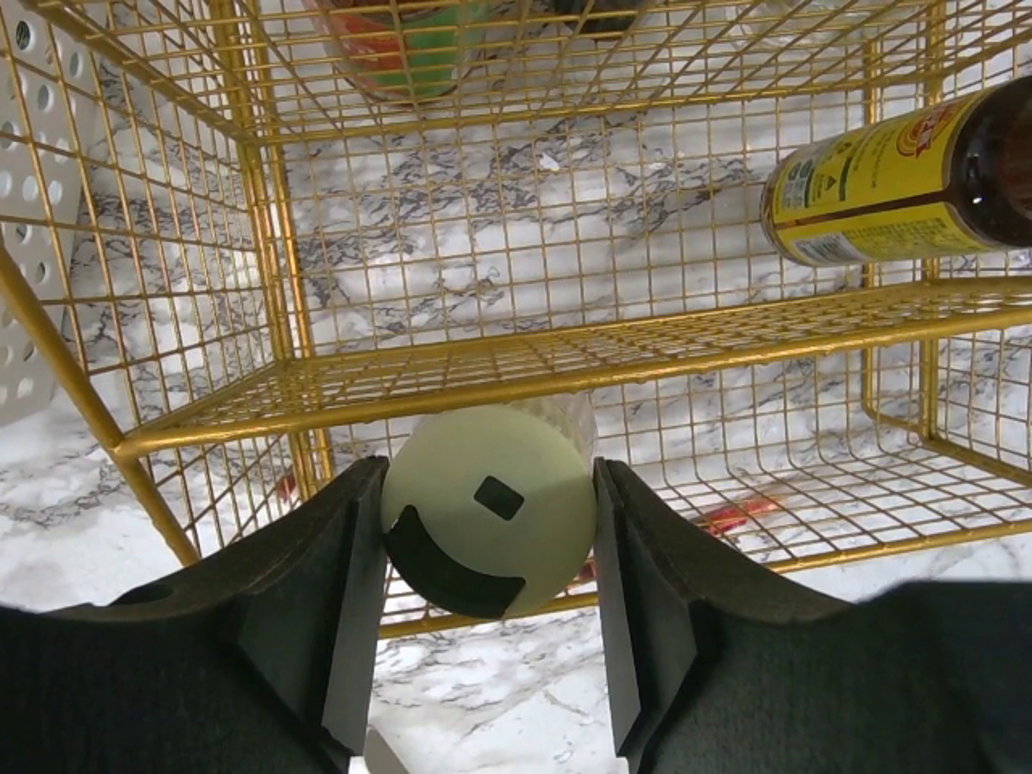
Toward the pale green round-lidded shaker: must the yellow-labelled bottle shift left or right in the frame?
left
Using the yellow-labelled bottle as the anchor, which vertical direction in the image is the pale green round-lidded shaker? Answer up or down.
down
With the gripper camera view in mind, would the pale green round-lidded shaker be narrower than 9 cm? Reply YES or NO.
YES
